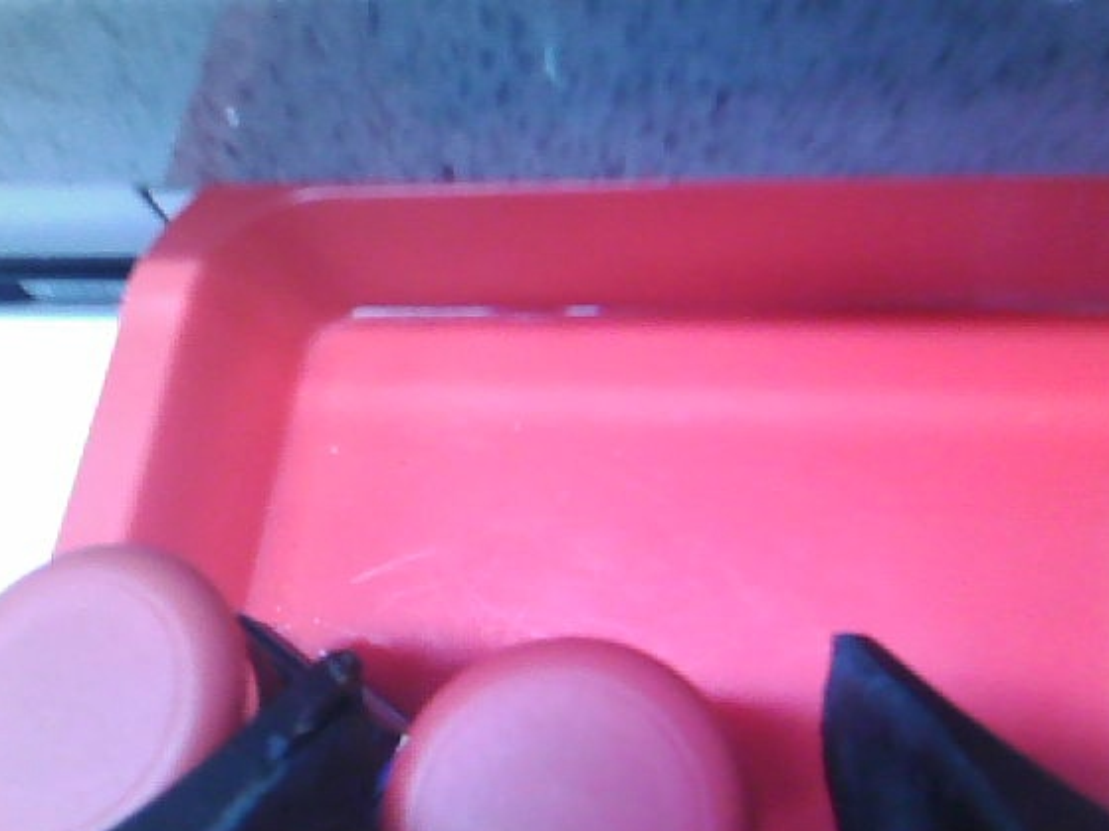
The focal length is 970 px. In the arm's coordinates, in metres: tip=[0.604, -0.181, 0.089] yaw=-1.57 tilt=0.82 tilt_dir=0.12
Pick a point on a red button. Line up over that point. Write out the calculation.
Red button: at (565, 794)
Going straight down, the gripper lands at: (612, 719)
Error right in the picture ≈ -0.002 m
Error up in the picture ≈ -0.011 m
Picture right, in the arm's axes = (cos(yaw), sin(yaw)) = (cos(-1.57), sin(-1.57)) = (0.001, -1.000)
Picture up, in the arm's axes = (-sin(yaw), cos(yaw)) = (1.000, 0.001)
Move = error right × picture right + error up × picture up = -0.002 × (0.001, -1.000) + (-0.011) × (1.000, 0.001) = (-0.011, 0.002) m
Target = tip + move = (0.604, -0.181) + (-0.011, 0.002) = (0.593, -0.179) m
Distance to move = √((-0.011)² + 0.002²) = 0.011 m
Lined up already (within 0.02 m)? 0.011 < 0.02, so yes
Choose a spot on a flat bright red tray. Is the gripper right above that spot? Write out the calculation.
Flat bright red tray: at (753, 456)
Going straight down, the gripper lands at: (612, 719)
Error right in the picture ≈ 0.022 m
Error up in the picture ≈ 0.059 m
Picture right, in the arm's axes = (cos(yaw), sin(yaw)) = (cos(-1.57), sin(-1.57)) = (0.001, -1.000)
Picture up, in the arm's axes = (-sin(yaw), cos(yaw)) = (1.000, 0.001)
Move = error right × picture right + error up × picture up = 0.022 × (0.001, -1.000) + 0.059 × (1.000, 0.001) = (0.059, -0.022) m
Target = tip + move = (0.604, -0.181) + (0.059, -0.022) = (0.663, -0.203) m
Distance to move = √(0.059² + (-0.022)²) = 0.063 m
Lined up (within 0.02 m)? 0.063 ≥ 0.02, so no
